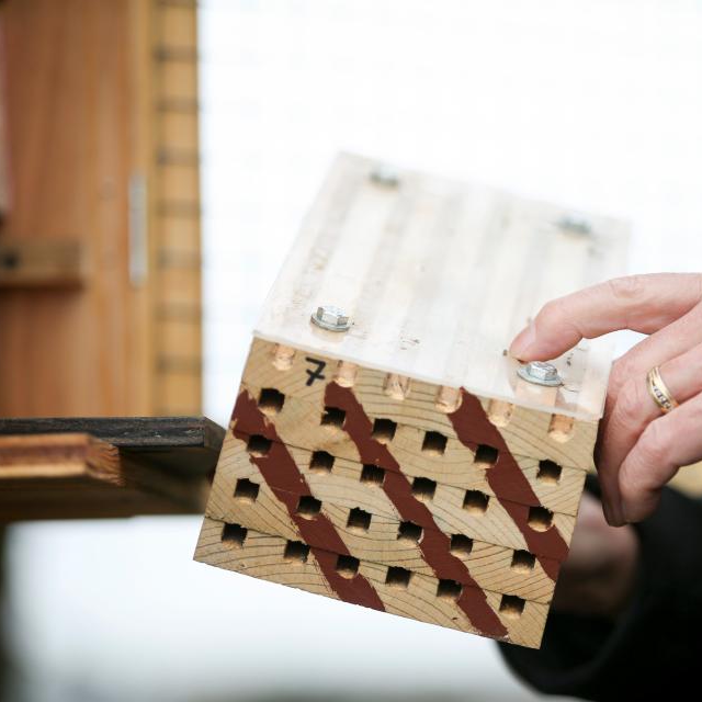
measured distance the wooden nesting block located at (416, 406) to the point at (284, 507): 63 millimeters.
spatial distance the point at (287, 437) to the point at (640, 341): 142 millimeters.
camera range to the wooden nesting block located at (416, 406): 528 millimeters.
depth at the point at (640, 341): 568 millimeters.
